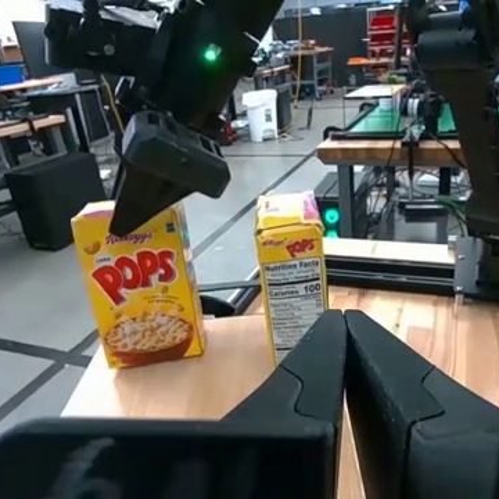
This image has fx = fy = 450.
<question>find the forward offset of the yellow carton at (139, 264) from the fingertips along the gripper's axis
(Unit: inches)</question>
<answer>Approximately 8.0 in.</answer>
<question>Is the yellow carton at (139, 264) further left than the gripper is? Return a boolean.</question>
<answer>true</answer>
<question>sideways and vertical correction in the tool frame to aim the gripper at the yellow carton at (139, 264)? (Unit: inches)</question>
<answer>Left 5.2 in, down 2.4 in.</answer>
